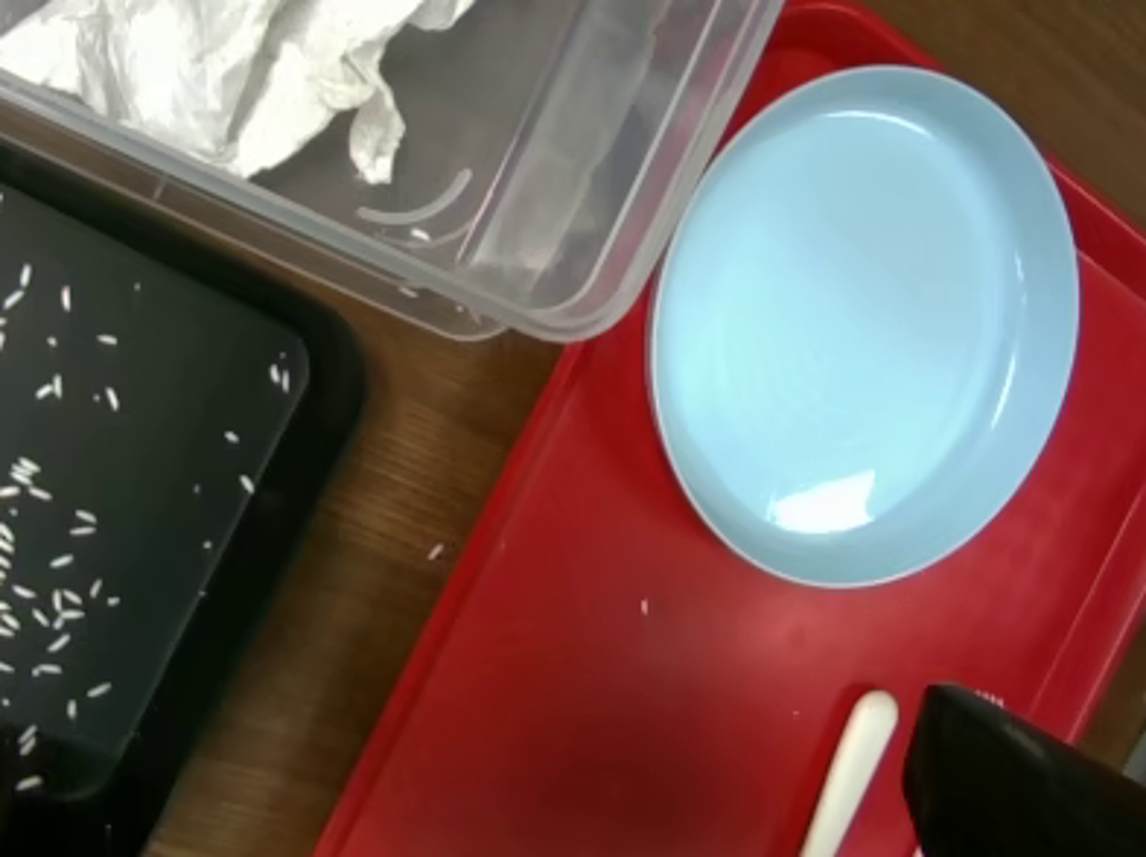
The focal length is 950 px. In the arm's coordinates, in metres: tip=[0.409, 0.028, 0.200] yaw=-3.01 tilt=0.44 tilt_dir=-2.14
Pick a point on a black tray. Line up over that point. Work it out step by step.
Black tray: at (231, 368)
Going straight down, the gripper lands at: (256, 426)
Gap right in the image ≈ -0.008 m
Gap up in the image ≈ 0.018 m
Image right, in the arm's axes = (cos(yaw), sin(yaw)) = (cos(-3.01), sin(-3.01)) = (-0.991, -0.131)
Image up, in the arm's axes = (-sin(yaw), cos(yaw)) = (0.131, -0.991)
Move = gap right * image right + gap up * image up = -0.008 * (-0.991, -0.131) + 0.018 * (0.131, -0.991) = (0.010, -0.017) m
New position = tip + move = (0.409, 0.028) + (0.010, -0.017) = (0.419, 0.011) m
Length of the move = sqrt(0.010^2 + (-0.017)^2) = 0.01972 m
Lined up to begin with (within 0.02 m)? 0.01972 < 0.02, so yes
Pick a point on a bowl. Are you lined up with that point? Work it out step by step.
Bowl: at (867, 298)
Going straight down, the gripper lands at: (256, 426)
Gap right in the image ≈ 0.224 m
Gap up in the image ≈ 0.040 m
Image right, in the arm's axes = (cos(yaw), sin(yaw)) = (cos(-3.01), sin(-3.01)) = (-0.991, -0.131)
Image up, in the arm's axes = (-sin(yaw), cos(yaw)) = (0.131, -0.991)
Move = gap right * image right + gap up * image up = 0.224 * (-0.991, -0.131) + 0.040 * (0.131, -0.991) = (-0.217, -0.069) m
New position = tip + move = (0.409, 0.028) + (-0.217, -0.069) = (0.192, -0.041) m
Length of the move = sqrt((-0.217)^2 + (-0.069)^2) = 0.228 m
Lined up (within 0.02 m)? 0.228 >= 0.02, so no
